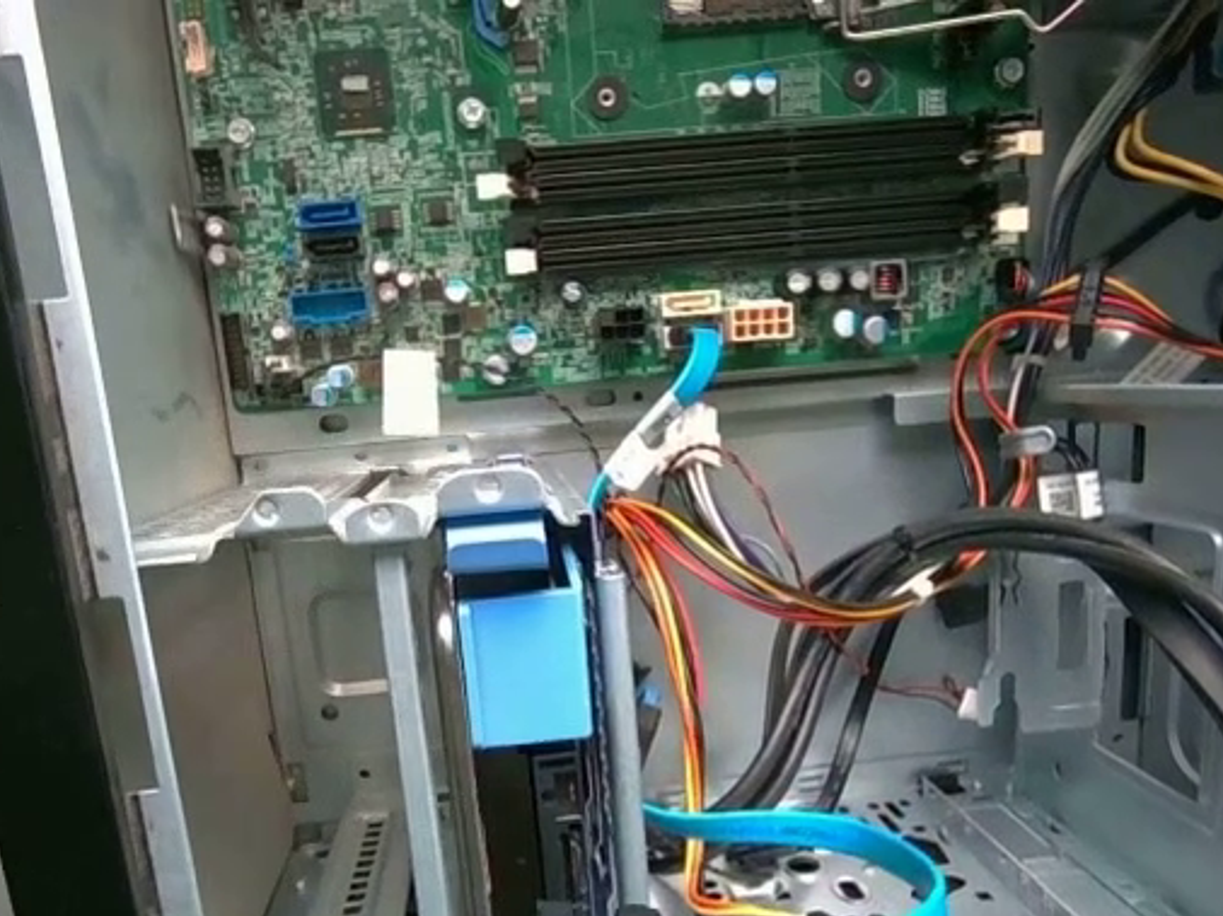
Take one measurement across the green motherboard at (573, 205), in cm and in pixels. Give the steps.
True size ≈ 23.7 cm
Edges: (199, 205), (1021, 205)
Size in pixels = 1021 − 199 = 822 px
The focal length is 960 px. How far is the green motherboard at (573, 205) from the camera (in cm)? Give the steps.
Depth = focal length × true size / size in pixels = 960 × 23.7 / 822 = 27.7 cm
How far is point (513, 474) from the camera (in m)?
0.157
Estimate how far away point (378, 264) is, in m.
0.275
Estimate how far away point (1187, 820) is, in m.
0.250
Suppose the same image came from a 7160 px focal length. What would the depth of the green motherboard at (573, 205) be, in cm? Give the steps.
Depth = focal length × true size / size in pixels = 7160 × 23.7 / 822 = 206.4 cm
